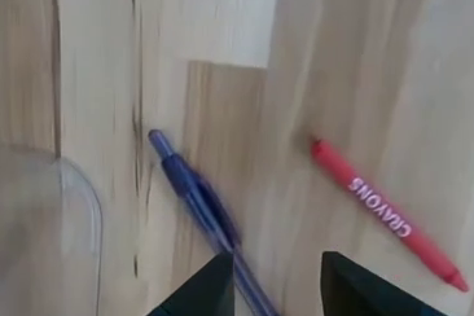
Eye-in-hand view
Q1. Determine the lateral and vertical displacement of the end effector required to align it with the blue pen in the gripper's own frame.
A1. Left by 5 millimeters / down by 53 millimeters.

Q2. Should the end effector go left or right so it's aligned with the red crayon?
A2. Right.

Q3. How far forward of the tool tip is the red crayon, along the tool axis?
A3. Approximately 63 millimeters.

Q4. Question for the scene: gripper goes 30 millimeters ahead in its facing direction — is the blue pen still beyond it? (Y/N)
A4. Y.

